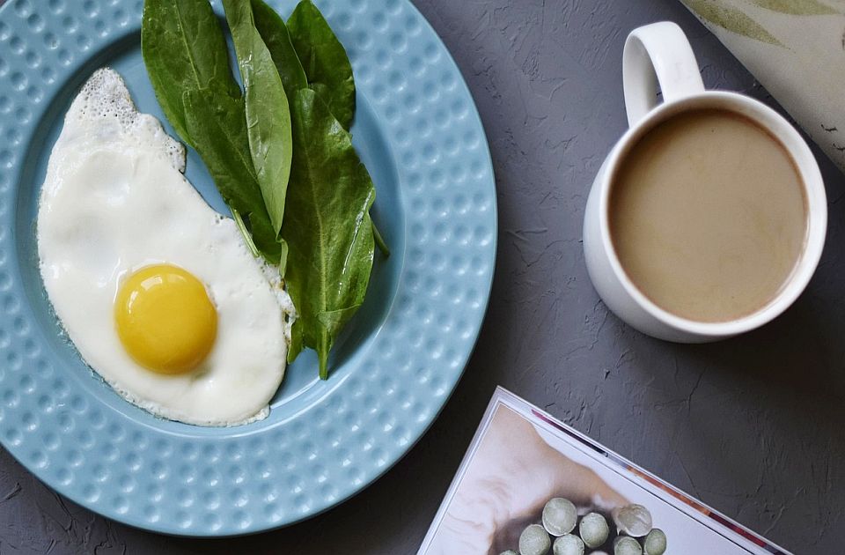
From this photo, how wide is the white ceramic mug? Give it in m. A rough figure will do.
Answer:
about 0.08 metres
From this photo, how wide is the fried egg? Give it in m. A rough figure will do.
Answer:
about 0.08 metres
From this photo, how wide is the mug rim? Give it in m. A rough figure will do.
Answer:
about 0.08 metres
